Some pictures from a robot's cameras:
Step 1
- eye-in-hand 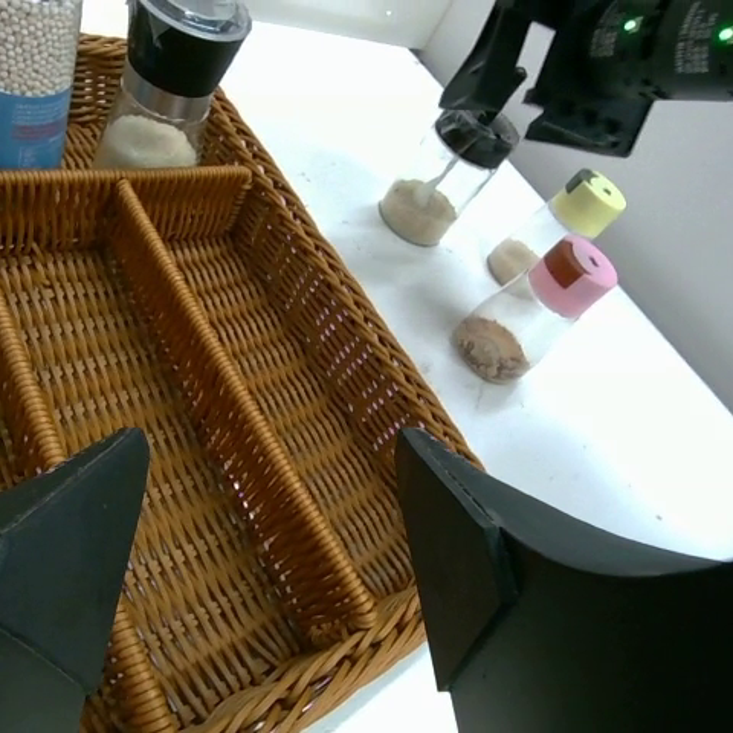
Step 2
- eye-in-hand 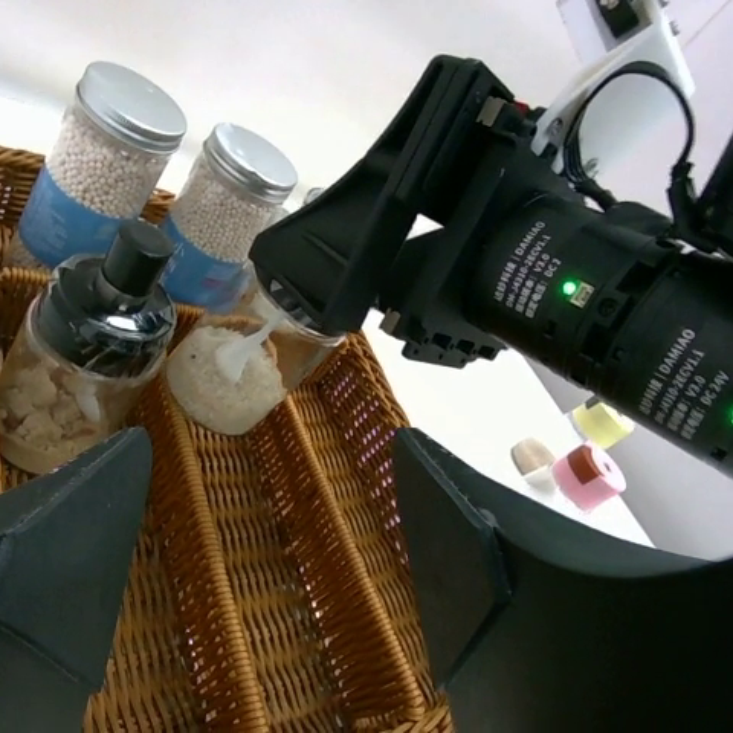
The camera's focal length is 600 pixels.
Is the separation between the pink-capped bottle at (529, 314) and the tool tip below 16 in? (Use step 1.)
yes
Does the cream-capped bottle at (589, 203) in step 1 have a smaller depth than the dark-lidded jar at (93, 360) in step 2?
no
